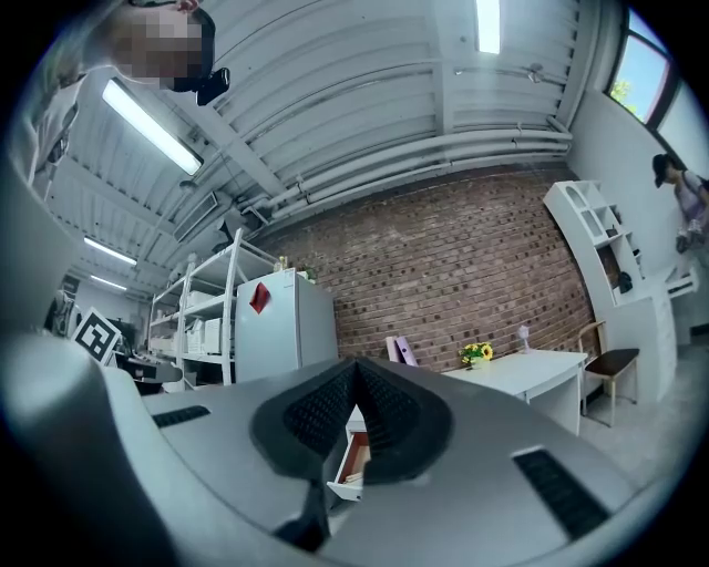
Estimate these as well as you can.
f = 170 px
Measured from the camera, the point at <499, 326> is 1.045 metres away.
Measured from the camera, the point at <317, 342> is 1.037 metres away.
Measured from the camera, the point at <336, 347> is 1.308 metres away.
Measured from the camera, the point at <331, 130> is 1.487 metres away.
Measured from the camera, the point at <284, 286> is 0.963 metres away.
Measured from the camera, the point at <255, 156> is 1.544 metres away.
